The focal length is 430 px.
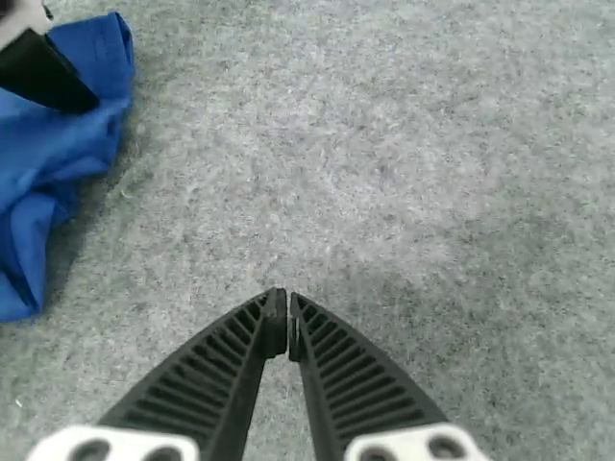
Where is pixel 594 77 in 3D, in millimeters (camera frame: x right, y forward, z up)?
(142, 223, 79)

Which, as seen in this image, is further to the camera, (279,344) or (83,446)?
(279,344)

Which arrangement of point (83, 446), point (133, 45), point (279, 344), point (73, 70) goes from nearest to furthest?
point (83, 446) → point (279, 344) → point (73, 70) → point (133, 45)

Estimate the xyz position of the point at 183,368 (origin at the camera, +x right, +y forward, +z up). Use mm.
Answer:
(-29, 94, -30)

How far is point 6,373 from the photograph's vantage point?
16.8 cm

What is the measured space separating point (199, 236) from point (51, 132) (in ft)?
0.256

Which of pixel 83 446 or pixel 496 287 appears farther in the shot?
pixel 496 287

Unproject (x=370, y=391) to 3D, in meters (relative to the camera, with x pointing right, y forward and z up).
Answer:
(0.011, 0.090, -0.033)

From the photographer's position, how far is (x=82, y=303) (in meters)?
0.179

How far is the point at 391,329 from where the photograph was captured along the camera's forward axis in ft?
0.570

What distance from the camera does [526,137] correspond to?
208mm

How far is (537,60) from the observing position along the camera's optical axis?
227 millimetres

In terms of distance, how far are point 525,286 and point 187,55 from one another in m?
0.200

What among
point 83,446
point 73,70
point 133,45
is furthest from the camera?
point 133,45

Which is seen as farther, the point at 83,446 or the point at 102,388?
the point at 102,388

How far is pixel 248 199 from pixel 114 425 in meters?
0.131

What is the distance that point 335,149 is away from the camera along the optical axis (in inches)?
8.16

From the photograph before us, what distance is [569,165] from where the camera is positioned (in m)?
0.203

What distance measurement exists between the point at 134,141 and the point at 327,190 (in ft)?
0.317

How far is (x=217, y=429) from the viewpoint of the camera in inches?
3.13

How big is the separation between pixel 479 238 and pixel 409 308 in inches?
1.76

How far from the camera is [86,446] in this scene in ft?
0.228

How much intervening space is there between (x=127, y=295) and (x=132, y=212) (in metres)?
0.038
